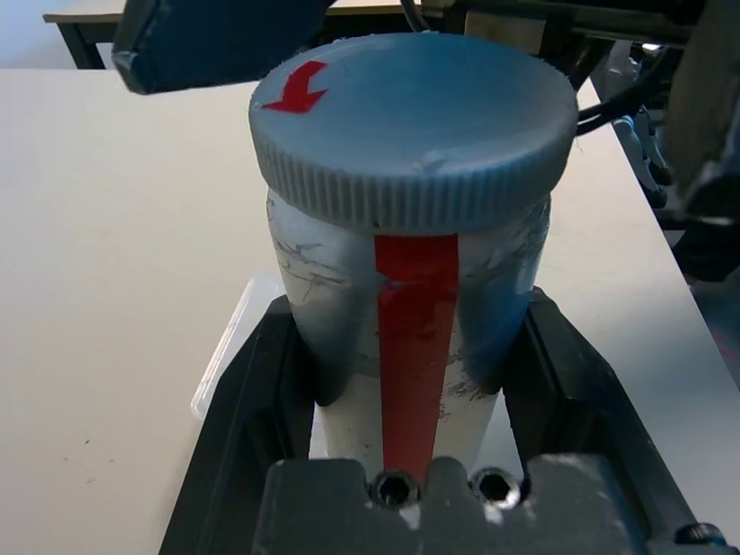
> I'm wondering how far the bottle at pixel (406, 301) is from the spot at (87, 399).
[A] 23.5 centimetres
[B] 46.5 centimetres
[A] 23.5 centimetres
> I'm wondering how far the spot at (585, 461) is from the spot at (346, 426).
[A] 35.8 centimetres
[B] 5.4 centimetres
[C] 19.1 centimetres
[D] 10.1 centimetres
[B] 5.4 centimetres
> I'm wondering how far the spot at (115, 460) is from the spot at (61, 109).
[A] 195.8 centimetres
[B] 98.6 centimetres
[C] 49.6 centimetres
[C] 49.6 centimetres
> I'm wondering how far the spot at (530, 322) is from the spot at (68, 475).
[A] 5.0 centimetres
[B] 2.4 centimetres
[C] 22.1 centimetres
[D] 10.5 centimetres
[C] 22.1 centimetres
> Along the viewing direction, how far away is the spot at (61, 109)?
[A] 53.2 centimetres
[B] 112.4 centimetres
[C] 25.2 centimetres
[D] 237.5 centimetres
[A] 53.2 centimetres
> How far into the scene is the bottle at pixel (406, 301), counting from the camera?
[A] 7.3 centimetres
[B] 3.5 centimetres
[A] 7.3 centimetres
